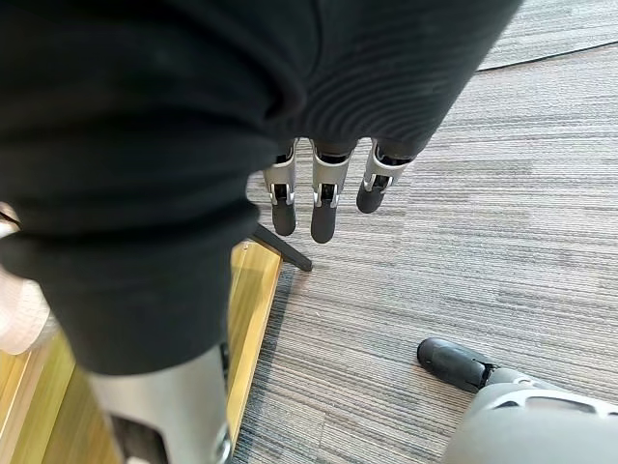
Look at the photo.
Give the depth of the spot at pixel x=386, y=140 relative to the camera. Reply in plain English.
The spot at pixel x=386, y=140 is at a depth of 8.8 centimeters.

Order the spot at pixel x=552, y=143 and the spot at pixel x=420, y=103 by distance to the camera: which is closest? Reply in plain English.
In the comparison between the spot at pixel x=552, y=143 and the spot at pixel x=420, y=103, the closer to the camera is the spot at pixel x=420, y=103.

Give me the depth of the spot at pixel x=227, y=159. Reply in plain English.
Measured from the camera, the spot at pixel x=227, y=159 is 5.2 centimeters away.

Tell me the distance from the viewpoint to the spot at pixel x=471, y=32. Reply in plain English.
The z-distance from the camera to the spot at pixel x=471, y=32 is 5.1 centimeters.

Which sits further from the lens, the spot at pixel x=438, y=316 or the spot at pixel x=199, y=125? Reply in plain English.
Checking the spot at pixel x=199, y=125 against the spot at pixel x=438, y=316, the farther from the camera turns out to be the spot at pixel x=438, y=316.

